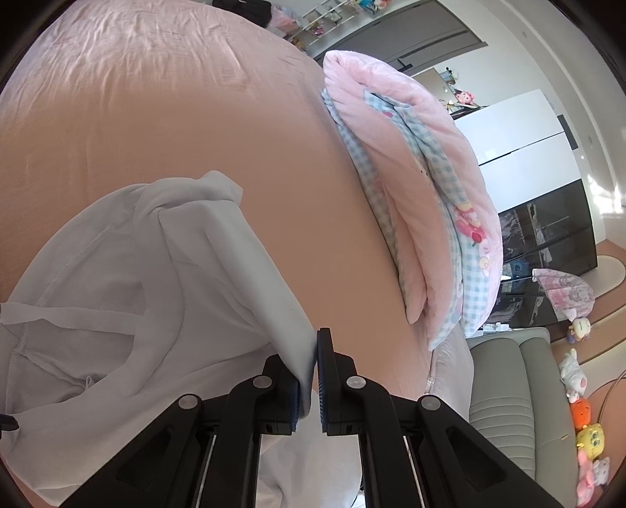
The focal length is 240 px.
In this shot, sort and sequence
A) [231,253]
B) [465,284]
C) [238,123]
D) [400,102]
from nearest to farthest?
[231,253]
[238,123]
[400,102]
[465,284]

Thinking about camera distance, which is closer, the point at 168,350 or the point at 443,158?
the point at 168,350

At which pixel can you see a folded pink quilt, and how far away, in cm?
(430,195), 54.1 cm

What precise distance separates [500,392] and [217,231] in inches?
47.93

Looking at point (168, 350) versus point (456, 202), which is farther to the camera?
point (456, 202)

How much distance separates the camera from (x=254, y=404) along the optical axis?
6.5 centimetres

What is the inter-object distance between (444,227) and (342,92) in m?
0.47

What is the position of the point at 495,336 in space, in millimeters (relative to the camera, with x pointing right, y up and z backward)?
(1055, -378, -1066)

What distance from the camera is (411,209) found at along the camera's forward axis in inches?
21.66

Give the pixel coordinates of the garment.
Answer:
(137, 305)

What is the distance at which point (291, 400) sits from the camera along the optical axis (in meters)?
0.07

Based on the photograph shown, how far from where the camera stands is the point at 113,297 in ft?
0.41

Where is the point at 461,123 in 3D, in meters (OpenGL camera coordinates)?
(1.228, 1.225, -1.445)

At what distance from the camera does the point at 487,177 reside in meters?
1.61

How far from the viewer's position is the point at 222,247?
4.25 inches

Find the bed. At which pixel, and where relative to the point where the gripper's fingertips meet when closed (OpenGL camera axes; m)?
(195, 117), offset (-0.178, 0.269, -0.148)

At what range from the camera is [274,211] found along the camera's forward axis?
35.5 cm

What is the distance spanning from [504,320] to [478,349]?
39.0cm

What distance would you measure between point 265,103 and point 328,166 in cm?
22.0

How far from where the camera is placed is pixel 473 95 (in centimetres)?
126.5
